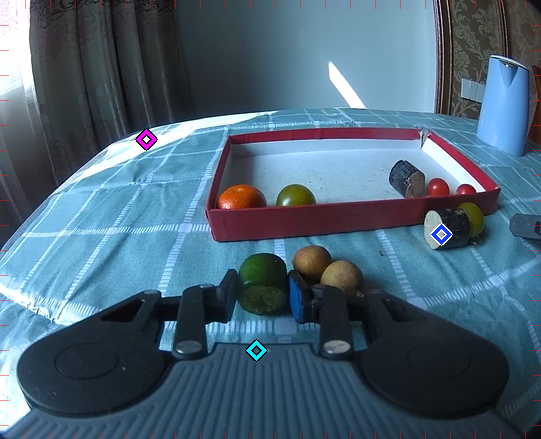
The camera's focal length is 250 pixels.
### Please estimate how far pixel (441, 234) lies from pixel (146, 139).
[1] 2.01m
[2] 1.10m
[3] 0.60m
[3]

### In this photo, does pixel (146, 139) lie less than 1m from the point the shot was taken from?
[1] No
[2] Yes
[2]

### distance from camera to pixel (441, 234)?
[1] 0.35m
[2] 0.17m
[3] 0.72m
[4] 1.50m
[2]

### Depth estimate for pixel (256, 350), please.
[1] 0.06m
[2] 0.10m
[1]

